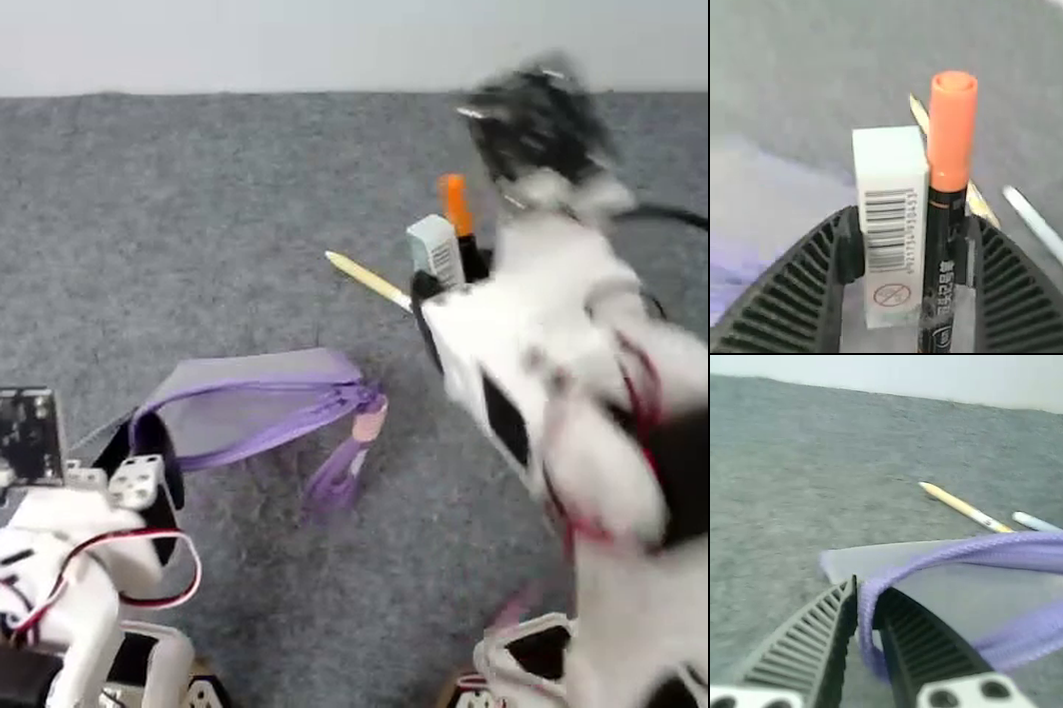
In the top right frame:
the white eraser near column 890, row 204 width estimate (m):
0.017
